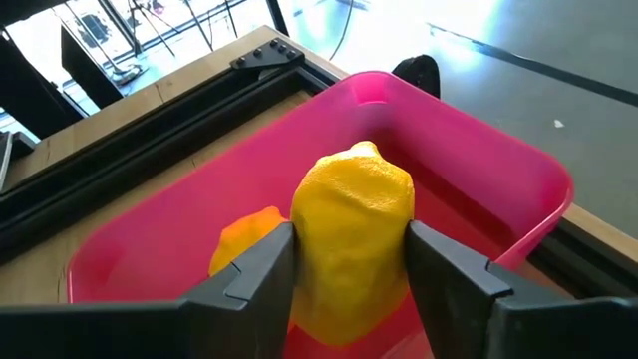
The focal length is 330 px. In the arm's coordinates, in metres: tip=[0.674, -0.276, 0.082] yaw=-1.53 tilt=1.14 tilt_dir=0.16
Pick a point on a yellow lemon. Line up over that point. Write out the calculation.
Yellow lemon: pixel (355, 215)
Going straight down, the gripper lands at: (356, 235)
Error right in the image ≈ 0.002 m
Error up in the image ≈ -0.001 m
Image right, in the arm's axes = (cos(yaw), sin(yaw)) = (cos(-1.53), sin(-1.53)) = (0.041, -0.999)
Image up, in the arm's axes = (-sin(yaw), cos(yaw)) = (0.999, 0.041)
Move = error right × image right + error up × image up = 0.002 × (0.041, -0.999) + (-0.001) × (0.999, 0.041) = (-0.001, -0.002) m
Target = tip + move = (0.674, -0.276) + (-0.001, -0.002) = (0.673, -0.278) m
Distance to move = √((-0.001)² + (-0.002)²) = 0.002 m
Lined up already (within 0.02 m)? 0.002 < 0.02, so yes
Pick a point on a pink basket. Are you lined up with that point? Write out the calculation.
Pink basket: pixel (478, 159)
Going straight down, the gripper lands at: (356, 235)
Error right in the image ≈ 0.055 m
Error up in the image ≈ 0.045 m
Image right, in the arm's axes = (cos(yaw), sin(yaw)) = (cos(-1.53), sin(-1.53)) = (0.041, -0.999)
Image up, in the arm's axes = (-sin(yaw), cos(yaw)) = (0.999, 0.041)
Move = error right × image right + error up × image up = 0.055 × (0.041, -0.999) + 0.045 × (0.999, 0.041) = (0.047, -0.053) m
Target = tip + move = (0.674, -0.276) + (0.047, -0.053) = (0.721, -0.329) m
Distance to move = √(0.047² + (-0.053)²) = 0.071 m
Lined up (within 0.02 m)? 0.071 ≥ 0.02, so no
